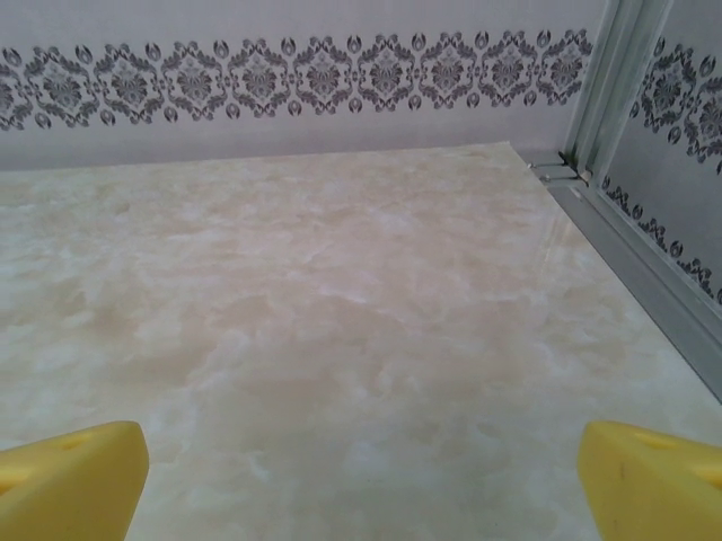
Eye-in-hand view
Operator: Would you say the spot at pixel (660, 212) or the spot at pixel (138, 266) is farther from the camera?
Robot: the spot at pixel (660, 212)
Operator: Give me the range from the camera to the spot at pixel (178, 224).
Robot: 0.333m
Operator: Depth of the spot at pixel (176, 170) from the viewer?
Robot: 0.396m
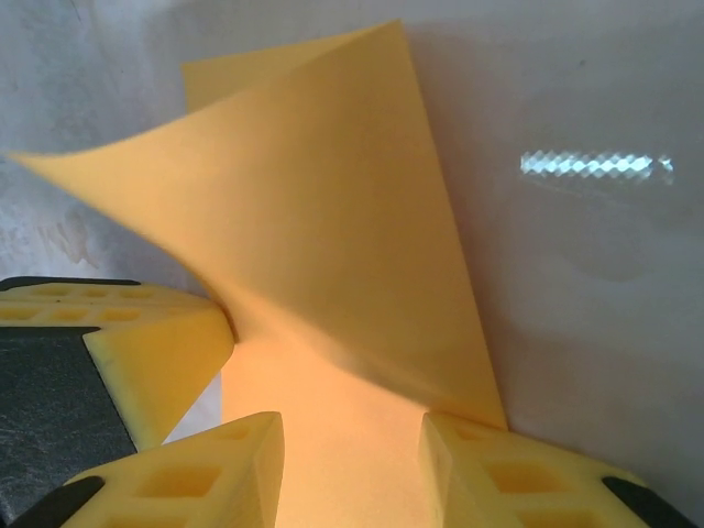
Operator: Would you say the spot at pixel (279, 304) or the spot at pixel (535, 154) is farther from the camera?
Robot: the spot at pixel (279, 304)
Operator: Give me the range from the camera to the spot at pixel (1, 369).
Robot: 0.089m
Operator: Depth of the spot at pixel (308, 31) from the viewer?
Robot: 0.084m
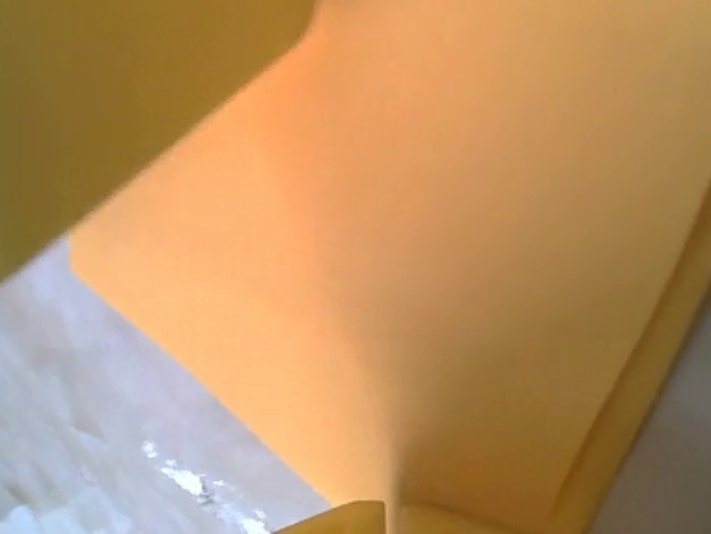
Operator: Would you say the spot at pixel (183, 281) or the spot at pixel (540, 434) is farther from the camera?
Robot: the spot at pixel (183, 281)
Operator: Give me the range from the camera to the spot at pixel (96, 333).
Robot: 0.141m
Operator: Depth of the spot at pixel (32, 411) from the viewer?
Robot: 0.184m
